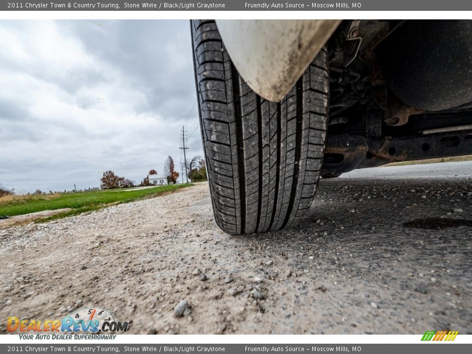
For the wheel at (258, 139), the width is 22.0 centimetres.
